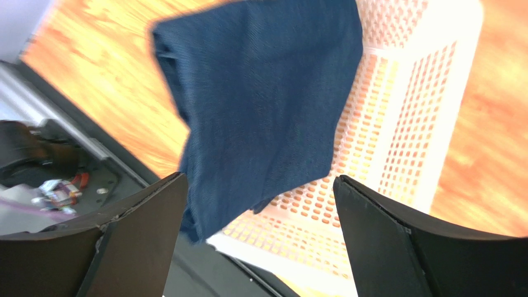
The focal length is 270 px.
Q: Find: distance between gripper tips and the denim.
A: 0.16 m
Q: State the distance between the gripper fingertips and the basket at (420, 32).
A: 0.31 m
